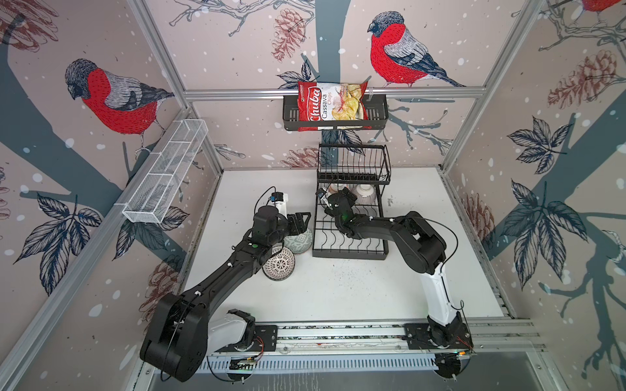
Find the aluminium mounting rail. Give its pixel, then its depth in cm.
(521, 336), 76.0 cm
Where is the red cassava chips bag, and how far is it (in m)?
(316, 100), 0.882 m
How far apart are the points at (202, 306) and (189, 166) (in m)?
0.535
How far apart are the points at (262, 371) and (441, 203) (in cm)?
95.7
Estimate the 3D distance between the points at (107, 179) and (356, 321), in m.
0.854
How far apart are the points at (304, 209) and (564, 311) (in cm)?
90.1
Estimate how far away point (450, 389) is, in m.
0.666
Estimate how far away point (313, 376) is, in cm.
68.8
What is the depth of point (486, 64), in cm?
87.6
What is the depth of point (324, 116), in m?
0.890
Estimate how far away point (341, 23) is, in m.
0.800
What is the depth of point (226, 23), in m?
0.788
